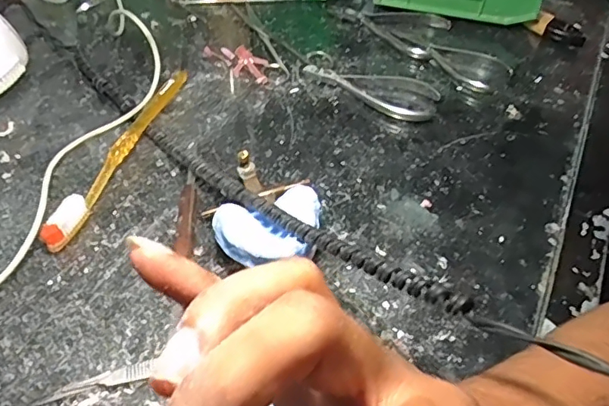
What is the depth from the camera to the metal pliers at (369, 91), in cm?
48.6
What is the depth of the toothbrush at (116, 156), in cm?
39.9
